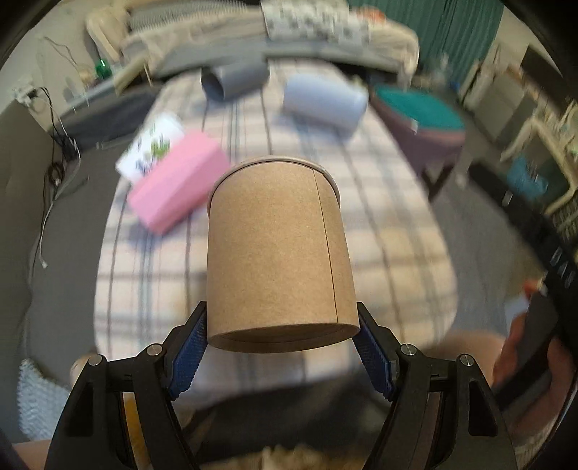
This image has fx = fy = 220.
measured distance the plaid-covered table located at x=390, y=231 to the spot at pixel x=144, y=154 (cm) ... 27
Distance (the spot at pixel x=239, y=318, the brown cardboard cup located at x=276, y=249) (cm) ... 3
